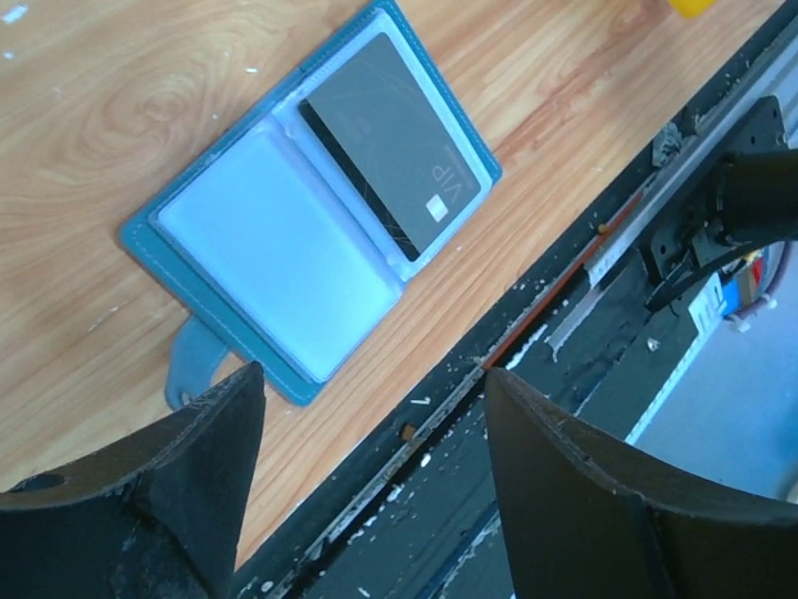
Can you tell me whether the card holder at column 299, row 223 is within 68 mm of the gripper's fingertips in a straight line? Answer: nope
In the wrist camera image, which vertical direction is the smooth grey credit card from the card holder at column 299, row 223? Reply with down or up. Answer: up
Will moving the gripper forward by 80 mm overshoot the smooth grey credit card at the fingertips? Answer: nope
